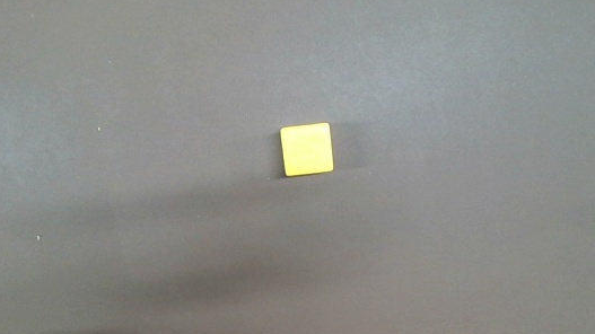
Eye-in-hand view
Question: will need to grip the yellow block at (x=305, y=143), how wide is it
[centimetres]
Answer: about 4.9 cm

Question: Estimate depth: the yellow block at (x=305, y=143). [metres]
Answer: about 0.452 m

